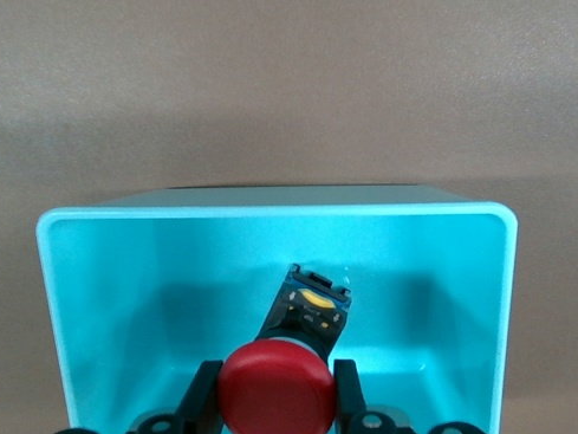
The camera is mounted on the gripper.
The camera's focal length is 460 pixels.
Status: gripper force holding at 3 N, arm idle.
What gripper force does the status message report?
The gripper force is 3 N.
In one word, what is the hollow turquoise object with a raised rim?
Bin
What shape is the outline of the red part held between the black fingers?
Round
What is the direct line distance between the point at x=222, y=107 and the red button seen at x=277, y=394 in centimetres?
Approx. 11.9 centimetres
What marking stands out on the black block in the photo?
A yellow patch
